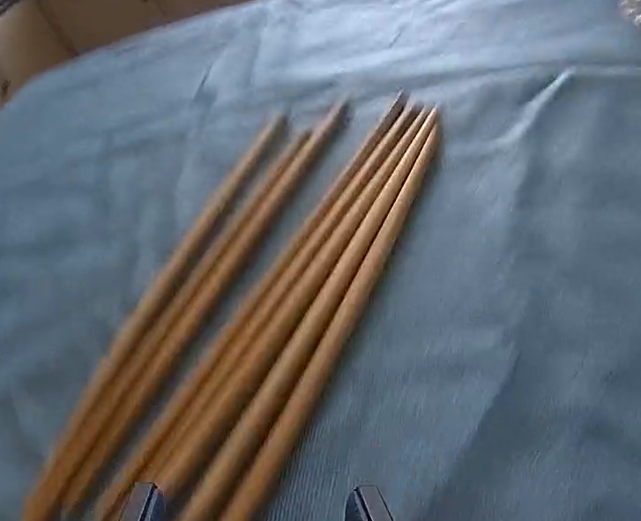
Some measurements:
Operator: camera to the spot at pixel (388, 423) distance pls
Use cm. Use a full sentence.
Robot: The distance between the lens and the spot at pixel (388, 423) is 16.0 centimeters.
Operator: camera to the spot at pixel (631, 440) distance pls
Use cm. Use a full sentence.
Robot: The distance between the lens and the spot at pixel (631, 440) is 13.5 centimeters.
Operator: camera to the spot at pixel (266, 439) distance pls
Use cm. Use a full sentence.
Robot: The distance between the lens and the spot at pixel (266, 439) is 16.6 centimeters.
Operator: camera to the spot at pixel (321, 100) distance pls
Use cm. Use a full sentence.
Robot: The distance between the lens and the spot at pixel (321, 100) is 30.4 centimeters.
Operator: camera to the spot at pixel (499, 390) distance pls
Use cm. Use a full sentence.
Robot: The distance between the lens and the spot at pixel (499, 390) is 15.8 centimeters.
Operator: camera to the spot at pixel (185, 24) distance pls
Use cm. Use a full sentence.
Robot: The distance between the lens and the spot at pixel (185, 24) is 48.9 centimeters.
